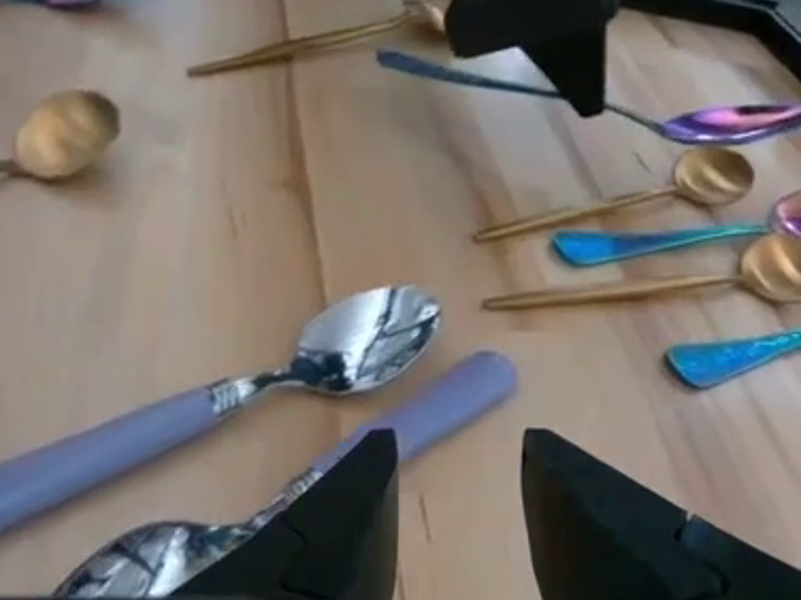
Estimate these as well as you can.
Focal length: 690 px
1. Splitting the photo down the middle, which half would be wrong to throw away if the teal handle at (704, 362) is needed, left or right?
right
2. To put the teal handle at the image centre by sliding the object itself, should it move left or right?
left
